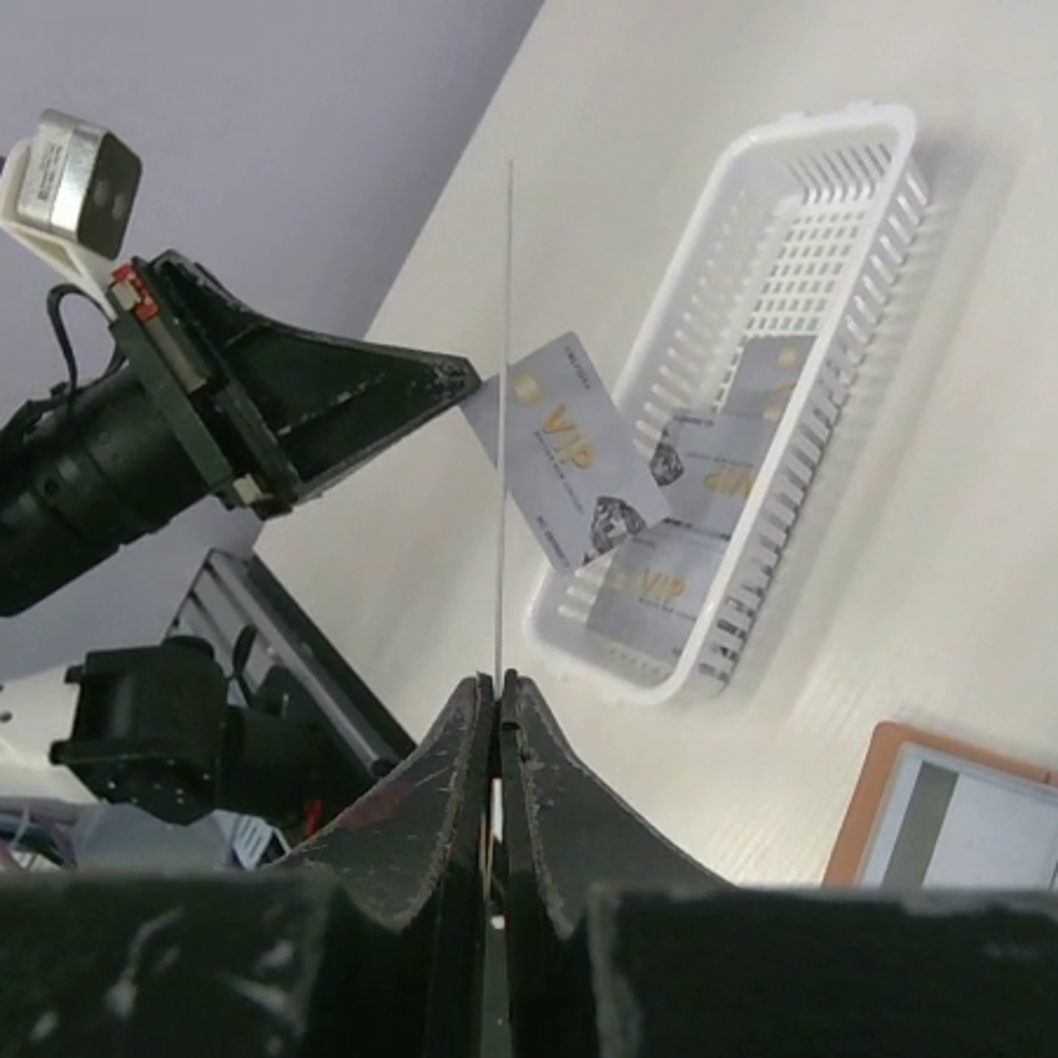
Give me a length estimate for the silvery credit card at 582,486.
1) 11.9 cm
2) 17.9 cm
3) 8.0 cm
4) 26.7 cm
3
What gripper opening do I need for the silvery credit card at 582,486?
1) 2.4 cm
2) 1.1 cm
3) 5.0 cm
3
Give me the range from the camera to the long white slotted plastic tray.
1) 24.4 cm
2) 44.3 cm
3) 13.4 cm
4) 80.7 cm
2
